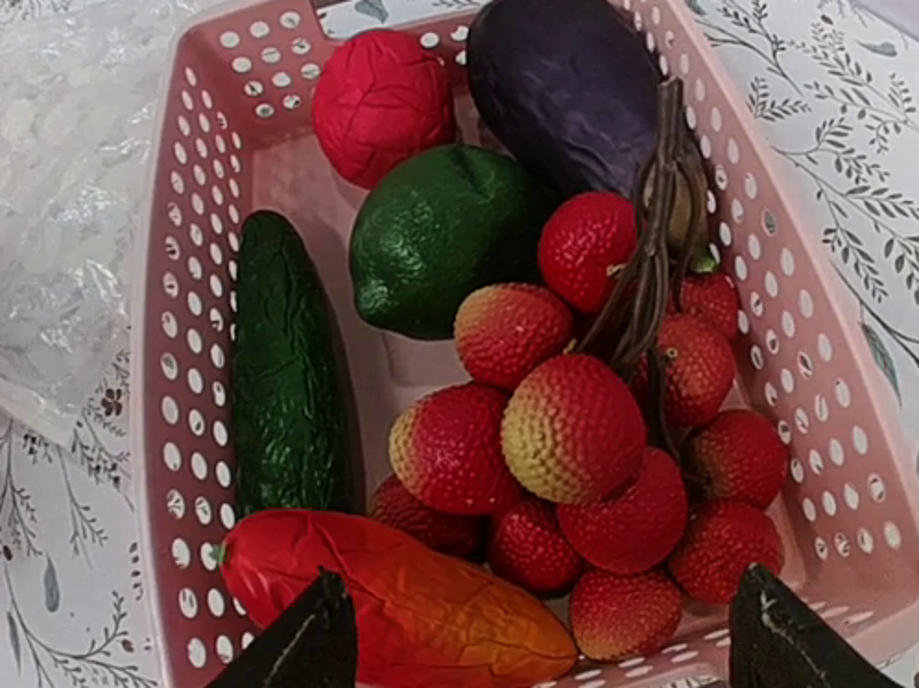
**Question:** What is the projected distance from the fingertips to the dark green cucumber along the approach direction? Give it in m.
**Answer:** 0.113

**Question:** The red round fruit, the pink basket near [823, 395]: which is nearer to the fingertips?
**Answer:** pink basket

**Question:** if the hand moves 0.3 m straight ahead, does it still fall short of the purple eggplant
Write 1 for yes and 0 for no.
**Answer:** 0

**Question:** left or right of the gripper, the red-orange pepper?
**Answer:** left

**Question:** in gripper frame, up/down to the purple eggplant? Give it in m. Positive means down.
**Answer:** -0.057

**Question:** pointing line of jaws within 0.04 m of the dark green cucumber
Write 1 for yes and 0 for no.
**Answer:** 0

